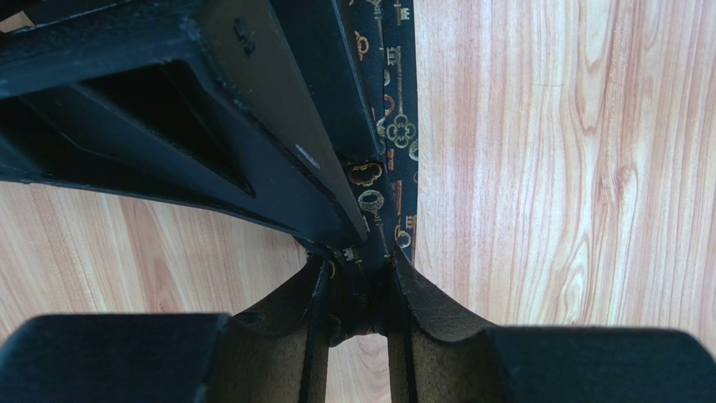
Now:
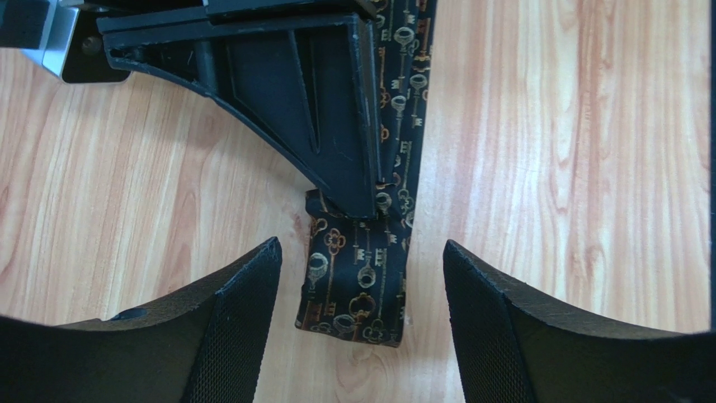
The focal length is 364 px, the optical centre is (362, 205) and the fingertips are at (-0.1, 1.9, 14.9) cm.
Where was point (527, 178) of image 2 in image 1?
[547, 97]
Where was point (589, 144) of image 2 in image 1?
[630, 30]
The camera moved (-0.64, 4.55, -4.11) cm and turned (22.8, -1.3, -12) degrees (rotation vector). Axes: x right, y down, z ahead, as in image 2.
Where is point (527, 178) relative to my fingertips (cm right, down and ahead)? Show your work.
In image 1: (547, 97)
Lens distortion: small
With the camera's turn undone = (547, 97) rotated by (-22.8, 1.3, 12) degrees = (558, 285)
Shift in y = 285 - 178 = 107 px
Pixels from centre = 285 - 205 = 80 px
Depth = (focal length × move down - pixels from centre × move ahead) / shift = (364 × 4.55 - 80 × (-4.11)) / 107 = (1656.2 - (-328.8)) / 107 = 1985 / 107 = 18.6 cm
Right of the camera = (x - centre x) × depth / focal length = (527 - 362) × 18.6 / 364 = 8.4 cm
Down from the camera = (y - centre y) × depth / focal length = (178 - 205) × 18.6 / 364 = -1.4 cm
From the fingertips = (right, down, depth) - fingertips = (8.4, -1.4, 18.6) - (-0.1, 1.9, 14.9) = (8.5, -3.3, 3.7) cm
Between the fingers? no
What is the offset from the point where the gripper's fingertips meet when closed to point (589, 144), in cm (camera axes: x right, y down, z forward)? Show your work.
In image 1: (630, 30)
Lens distortion: small
With the camera's turn undone = (630, 30) rotated by (-22.8, 1.3, 12) degrees = (637, 239)
Shift in y = 239 - 144 = 95 px
Pixels from centre = 239 - 205 = 34 px
Depth = (focal length × move down - pixels from centre × move ahead) / shift = (364 × 4.55 - 34 × (-4.11)) / 95 = (1656.2 - (-139.74)) / 95 = 1795.94 / 95 = 18.9 cm
Right of the camera = (x - centre x) × depth / focal length = (589 - 362) × 18.9 / 364 = 11.8 cm
Down from the camera = (y - centre y) × depth / focal length = (144 - 205) × 18.9 / 364 = -3.2 cm
From the fingertips = (right, down, depth) - fingertips = (11.8, -3.2, 18.9) - (-0.1, 1.9, 14.9) = (11.9, -5.1, 4.0) cm
Between the fingers? no
